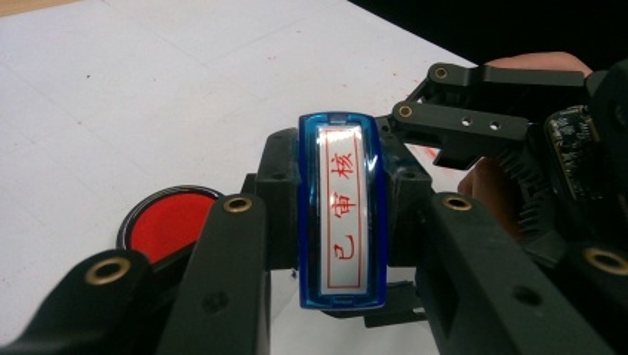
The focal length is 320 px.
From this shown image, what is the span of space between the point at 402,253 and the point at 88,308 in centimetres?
7.2

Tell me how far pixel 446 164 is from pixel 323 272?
0.098 m

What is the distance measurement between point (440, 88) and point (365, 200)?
0.235ft

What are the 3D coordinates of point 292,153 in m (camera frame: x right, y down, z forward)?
(-0.007, -0.008, 0.099)

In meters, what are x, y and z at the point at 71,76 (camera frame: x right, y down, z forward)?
(-0.195, -0.082, 0.257)

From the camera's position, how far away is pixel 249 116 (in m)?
0.274

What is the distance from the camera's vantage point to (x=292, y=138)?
109mm

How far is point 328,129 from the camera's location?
9.6 cm

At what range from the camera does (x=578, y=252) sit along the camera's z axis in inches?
2.50

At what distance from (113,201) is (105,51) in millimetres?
166

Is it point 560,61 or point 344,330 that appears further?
point 344,330

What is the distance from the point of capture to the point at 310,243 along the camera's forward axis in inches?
3.44

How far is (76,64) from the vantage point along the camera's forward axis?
0.266 meters

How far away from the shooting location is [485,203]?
0.152 metres

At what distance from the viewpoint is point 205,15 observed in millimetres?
360

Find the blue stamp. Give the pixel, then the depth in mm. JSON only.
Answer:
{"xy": [341, 215], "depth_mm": 87}

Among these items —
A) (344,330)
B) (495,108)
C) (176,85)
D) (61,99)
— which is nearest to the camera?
(495,108)

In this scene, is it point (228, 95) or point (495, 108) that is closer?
point (495, 108)
